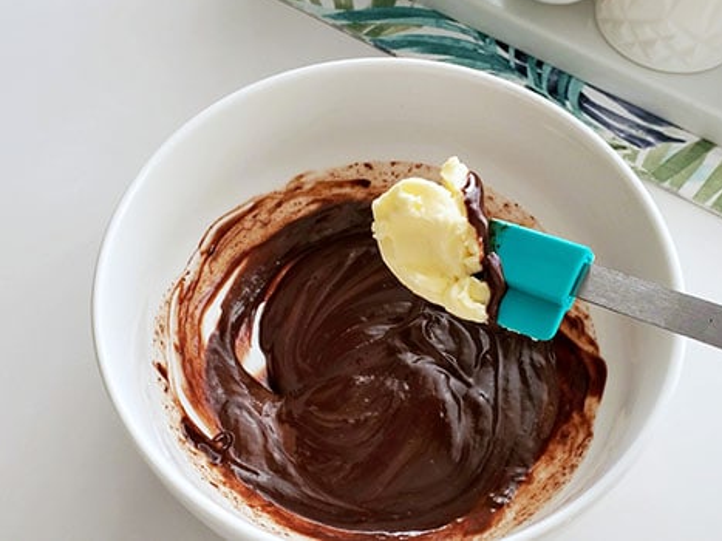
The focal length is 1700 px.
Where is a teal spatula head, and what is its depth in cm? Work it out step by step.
Location: (537, 277)
Opposite edges: (529, 229), (546, 339)
Apparent size = sqrt((546 - 529)^2 + (339 - 229)^2) = 111 px
Actual size: about 4.1 cm
Depth = focal length * actual size / apparent size = 1700 * 4.1 / 111 = 62.8 cm
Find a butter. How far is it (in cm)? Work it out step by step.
Location: (433, 241)
Opposite edges: (405, 178), (466, 319)
Apparent size = sqrt((466 - 405)^2 + (319 - 178)^2) = 154 px
Actual size: about 5.7 cm
Depth = focal length * actual size / apparent size = 1700 * 5.7 / 154 = 62.9 cm
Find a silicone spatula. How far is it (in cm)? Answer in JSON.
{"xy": [631, 297], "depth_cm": 60.5}
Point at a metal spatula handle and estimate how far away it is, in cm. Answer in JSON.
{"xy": [708, 323], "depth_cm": 59.1}
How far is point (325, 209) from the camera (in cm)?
73.4
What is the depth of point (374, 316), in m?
0.710
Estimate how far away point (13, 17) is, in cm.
82.9
